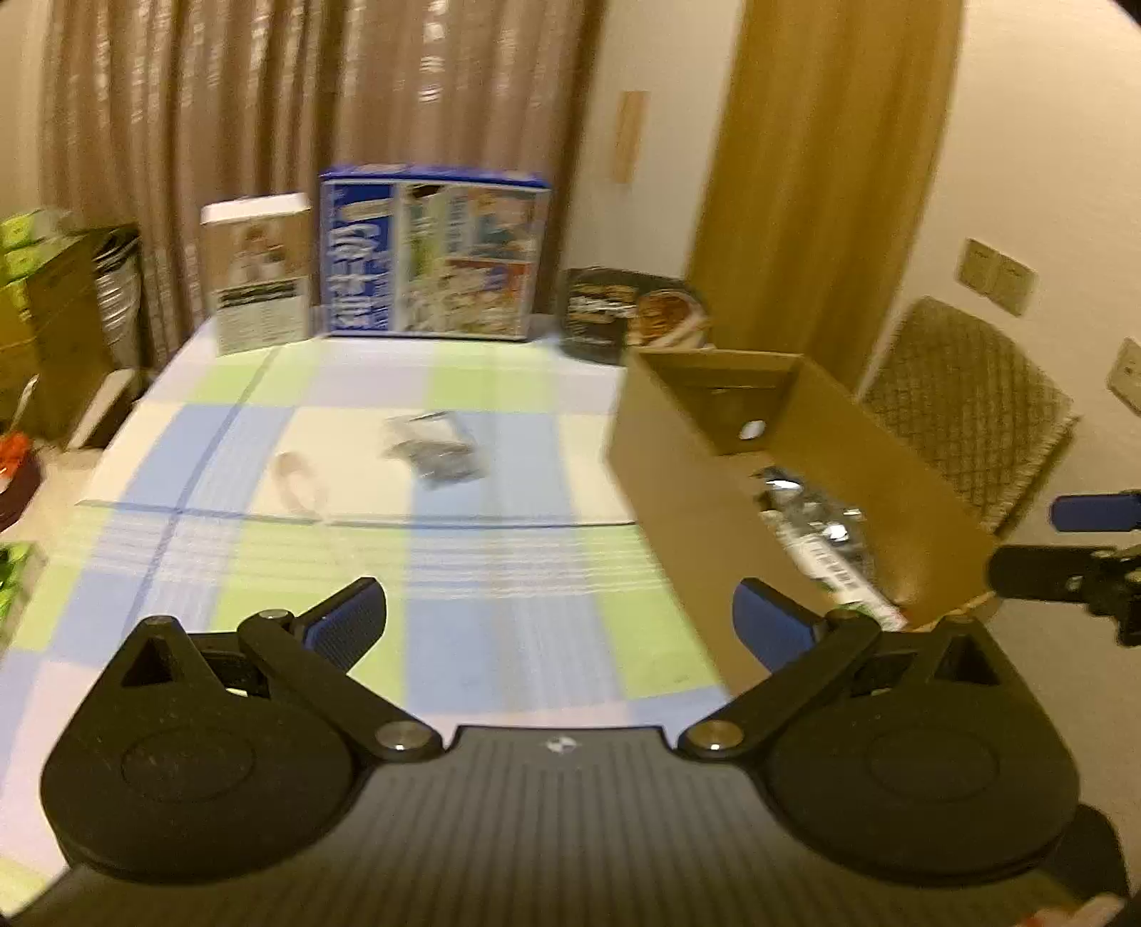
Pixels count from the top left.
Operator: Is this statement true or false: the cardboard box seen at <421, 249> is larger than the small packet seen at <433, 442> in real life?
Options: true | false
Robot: true
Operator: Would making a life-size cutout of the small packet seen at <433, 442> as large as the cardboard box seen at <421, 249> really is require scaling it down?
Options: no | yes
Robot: no
